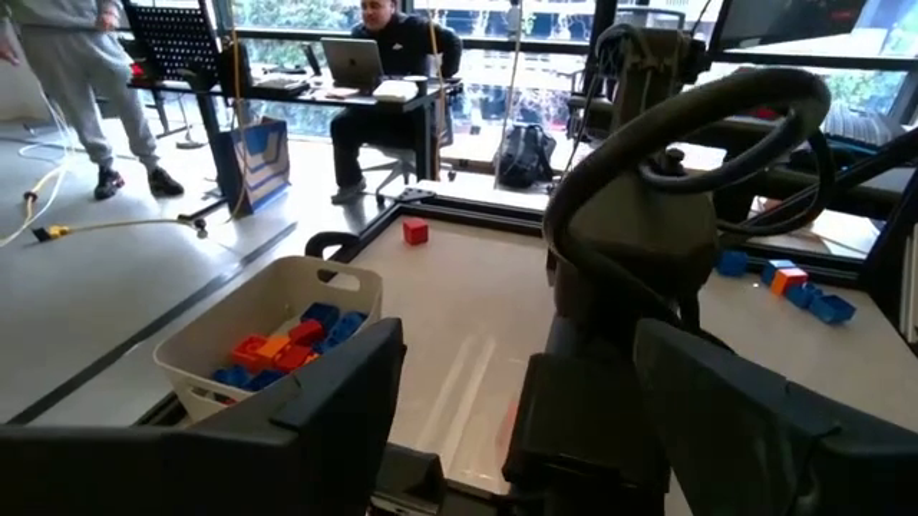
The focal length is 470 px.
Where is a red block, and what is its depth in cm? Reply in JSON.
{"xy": [307, 334], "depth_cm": 49.0}
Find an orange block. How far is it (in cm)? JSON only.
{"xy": [789, 277], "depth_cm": 61.1}
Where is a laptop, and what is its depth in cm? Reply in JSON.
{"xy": [352, 55], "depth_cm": 221.7}
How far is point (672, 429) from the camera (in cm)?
8.8
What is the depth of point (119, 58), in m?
2.42
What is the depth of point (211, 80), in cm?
216.4
